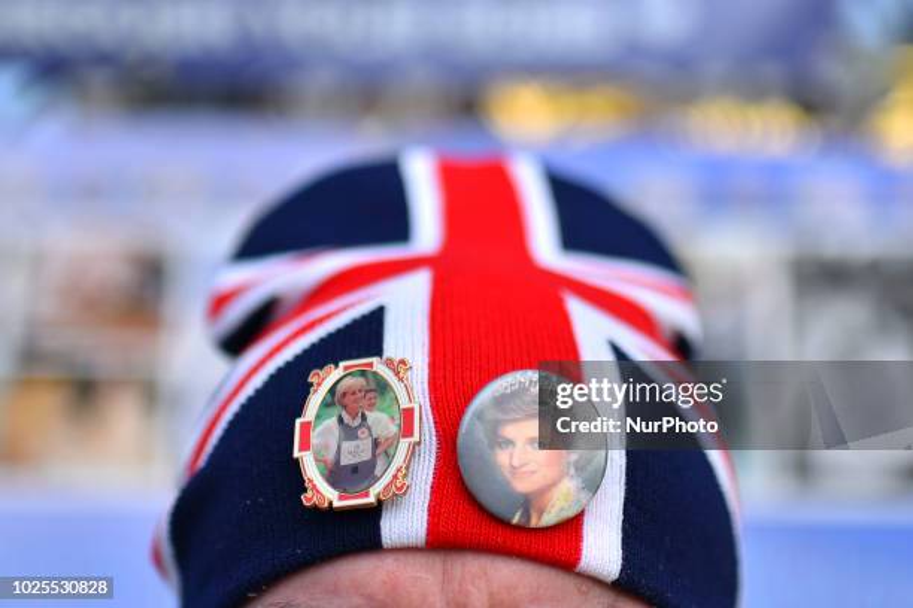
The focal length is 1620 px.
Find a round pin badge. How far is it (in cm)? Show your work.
Location: (521, 456)
Opposite edges: (481, 391), (564, 520)
Size in the image = √((564 - 481)² + (520 - 391)²) = 153 px
Actual size ≈ 4.4 cm
Distance = focal length · actual size / size in the image = 1620 · 4.4 / 153 = 46.6 cm
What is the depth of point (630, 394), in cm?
48.7
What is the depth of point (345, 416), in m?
0.47
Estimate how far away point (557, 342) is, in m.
0.49
